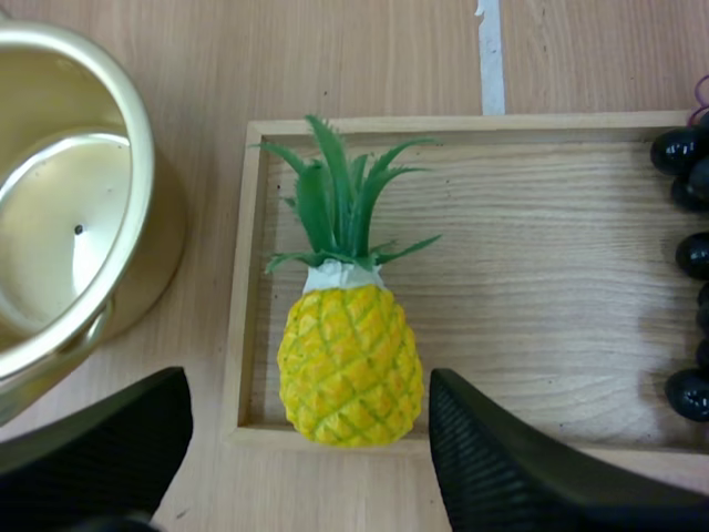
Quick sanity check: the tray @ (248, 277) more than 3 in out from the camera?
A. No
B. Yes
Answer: B. Yes
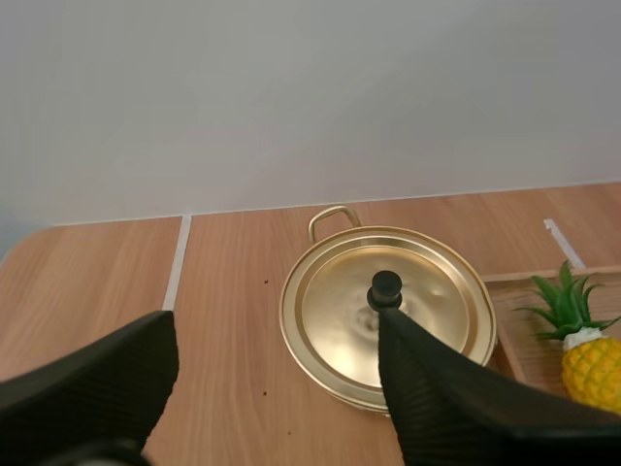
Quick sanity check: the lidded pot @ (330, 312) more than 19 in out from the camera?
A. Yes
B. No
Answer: B. No
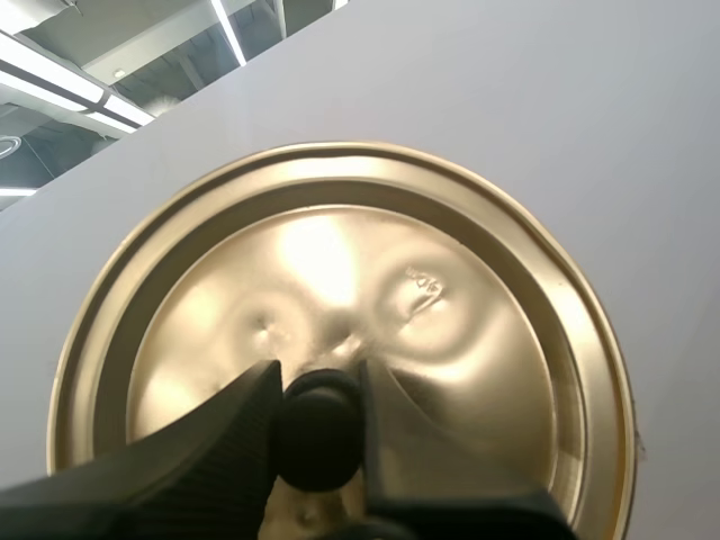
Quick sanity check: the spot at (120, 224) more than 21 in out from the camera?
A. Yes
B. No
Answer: B. No
